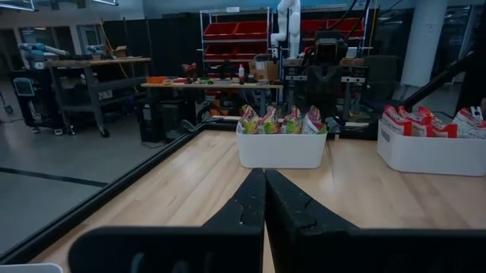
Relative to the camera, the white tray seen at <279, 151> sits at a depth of 53 centimeters.
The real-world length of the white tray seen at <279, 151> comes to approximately 18 centimeters.
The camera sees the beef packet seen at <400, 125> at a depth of 50 centimeters.
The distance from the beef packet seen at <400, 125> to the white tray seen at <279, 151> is 25 centimeters.
